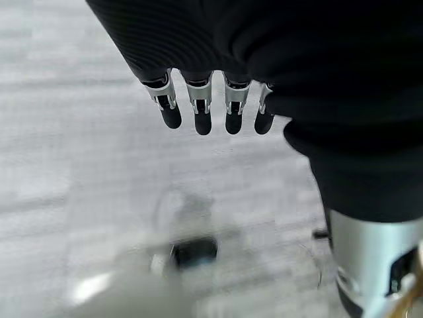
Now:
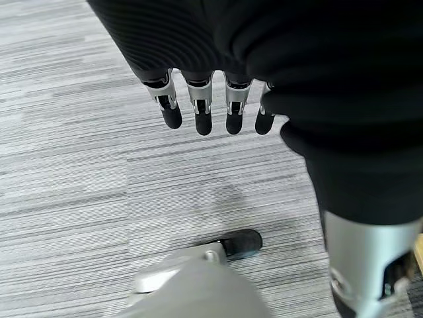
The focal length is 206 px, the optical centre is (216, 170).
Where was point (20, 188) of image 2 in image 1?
out of view
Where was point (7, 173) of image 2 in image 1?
out of view
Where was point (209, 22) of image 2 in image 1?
on the gripper
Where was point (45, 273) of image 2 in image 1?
out of view
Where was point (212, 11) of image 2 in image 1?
on the gripper
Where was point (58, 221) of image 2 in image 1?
out of view
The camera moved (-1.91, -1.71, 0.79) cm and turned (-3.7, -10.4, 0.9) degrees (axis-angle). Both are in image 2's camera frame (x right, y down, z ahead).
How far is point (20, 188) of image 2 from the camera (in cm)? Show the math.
In image 1: out of view, so can't triangulate
Depth ~ 58.4 cm
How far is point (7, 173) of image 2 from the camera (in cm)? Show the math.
In image 1: out of view, so can't triangulate
Depth ~ 59.8 cm
